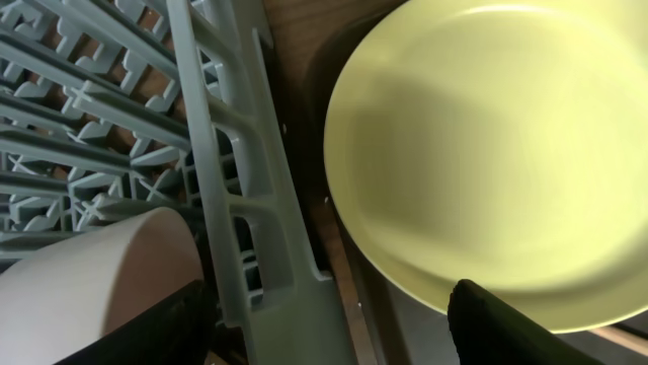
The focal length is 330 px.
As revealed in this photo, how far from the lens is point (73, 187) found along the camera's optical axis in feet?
0.735

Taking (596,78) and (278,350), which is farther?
(596,78)

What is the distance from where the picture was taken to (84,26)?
0.787 ft

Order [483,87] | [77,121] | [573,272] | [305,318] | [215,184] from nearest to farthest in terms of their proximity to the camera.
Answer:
[215,184] < [305,318] < [573,272] < [483,87] < [77,121]

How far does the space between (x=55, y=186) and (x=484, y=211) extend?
27.9 cm

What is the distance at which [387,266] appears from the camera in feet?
0.554

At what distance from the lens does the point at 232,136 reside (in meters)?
0.142

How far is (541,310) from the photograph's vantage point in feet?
0.502

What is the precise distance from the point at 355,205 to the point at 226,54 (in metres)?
0.101

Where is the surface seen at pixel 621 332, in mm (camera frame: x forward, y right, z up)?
(154, 139, -70)

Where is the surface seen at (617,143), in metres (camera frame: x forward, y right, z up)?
(0.167, 0.149, 0.020)

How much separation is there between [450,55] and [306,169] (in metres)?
0.109

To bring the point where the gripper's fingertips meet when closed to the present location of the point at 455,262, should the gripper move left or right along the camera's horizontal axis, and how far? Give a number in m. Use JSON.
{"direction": "right", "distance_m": 0.069}

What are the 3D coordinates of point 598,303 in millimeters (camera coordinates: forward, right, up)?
(149, 124, -55)

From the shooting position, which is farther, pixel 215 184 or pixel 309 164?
pixel 309 164

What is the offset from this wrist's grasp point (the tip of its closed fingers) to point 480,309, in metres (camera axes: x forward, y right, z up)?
(-0.018, 0.037, 0.004)

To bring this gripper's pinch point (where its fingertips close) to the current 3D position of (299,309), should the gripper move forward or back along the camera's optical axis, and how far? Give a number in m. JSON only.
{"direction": "forward", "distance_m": 0.038}

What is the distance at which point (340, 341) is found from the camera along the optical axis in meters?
0.166

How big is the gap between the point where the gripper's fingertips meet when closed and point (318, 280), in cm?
7.0

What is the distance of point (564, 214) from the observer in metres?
0.167

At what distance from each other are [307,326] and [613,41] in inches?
8.34

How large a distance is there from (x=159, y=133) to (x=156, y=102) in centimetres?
2.7

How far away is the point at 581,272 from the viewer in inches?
6.34

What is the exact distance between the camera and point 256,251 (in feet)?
0.437

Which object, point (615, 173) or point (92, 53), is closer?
point (615, 173)

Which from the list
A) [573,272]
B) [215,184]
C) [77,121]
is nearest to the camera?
[215,184]

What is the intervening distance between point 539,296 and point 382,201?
0.090 metres
